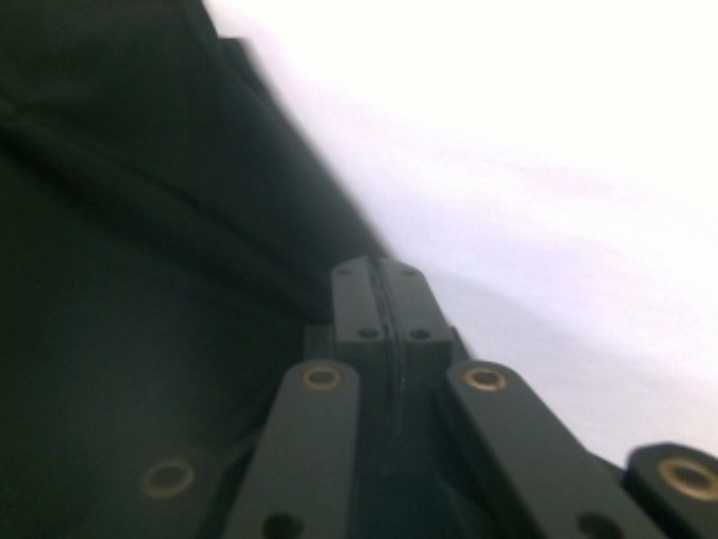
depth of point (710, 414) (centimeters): 11.3
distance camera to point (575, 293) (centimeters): 12.5
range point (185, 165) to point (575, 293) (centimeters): 12.4
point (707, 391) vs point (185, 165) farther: point (185, 165)
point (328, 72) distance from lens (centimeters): 15.4
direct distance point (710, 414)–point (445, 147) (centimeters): 9.1
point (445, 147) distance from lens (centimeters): 14.3
